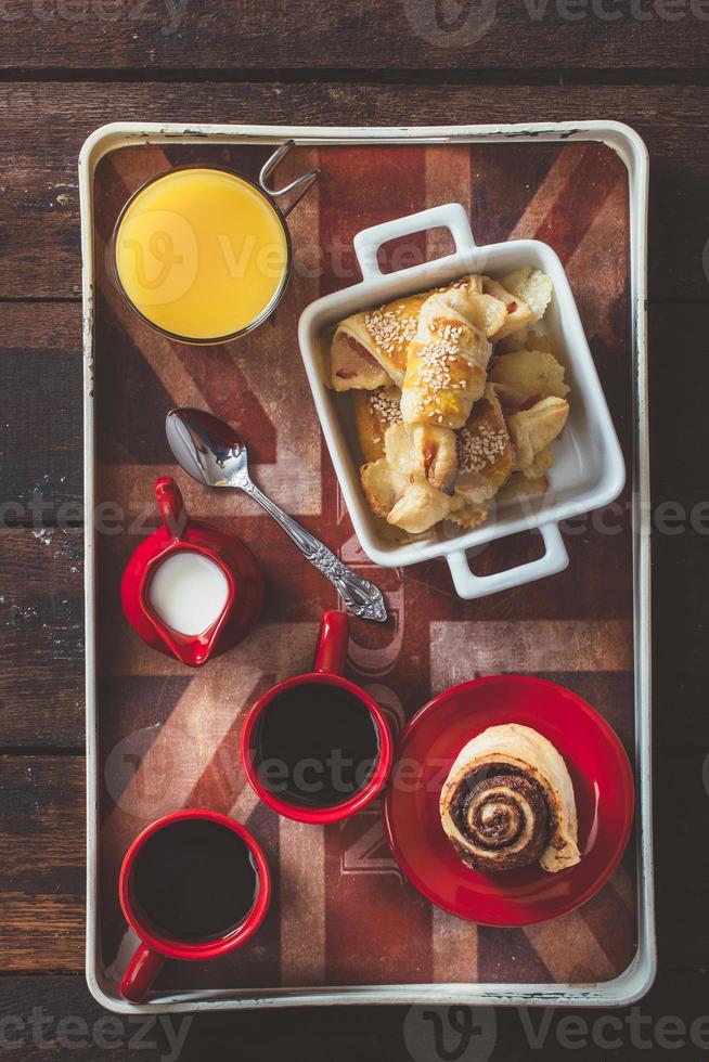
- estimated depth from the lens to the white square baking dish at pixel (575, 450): 626 millimeters
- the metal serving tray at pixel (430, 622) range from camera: 647 millimeters
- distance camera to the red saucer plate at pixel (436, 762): 634 millimeters
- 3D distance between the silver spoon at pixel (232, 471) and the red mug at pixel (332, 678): 108 millimeters
